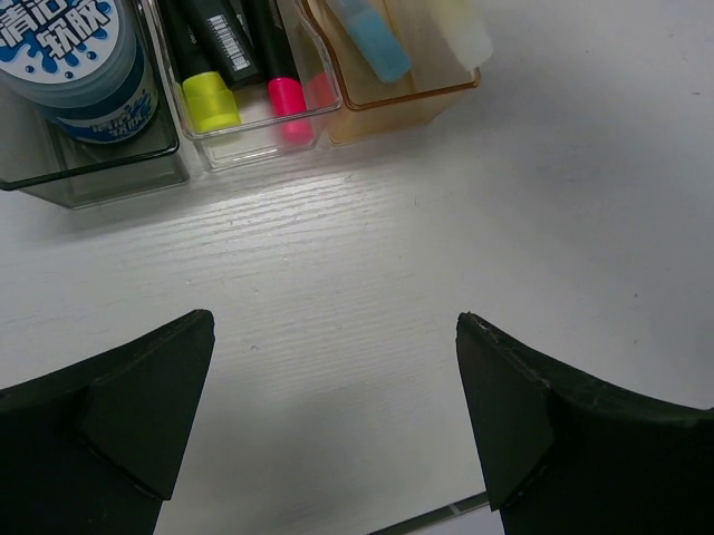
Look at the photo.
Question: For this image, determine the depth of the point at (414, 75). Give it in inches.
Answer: 11.8 inches

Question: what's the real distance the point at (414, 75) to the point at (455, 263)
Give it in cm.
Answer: 13.3 centimetres

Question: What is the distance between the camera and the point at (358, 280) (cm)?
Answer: 28.5 centimetres

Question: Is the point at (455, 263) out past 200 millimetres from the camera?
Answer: yes

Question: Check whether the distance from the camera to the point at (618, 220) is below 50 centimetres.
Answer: yes

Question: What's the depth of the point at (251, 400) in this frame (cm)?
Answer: 26.7 centimetres

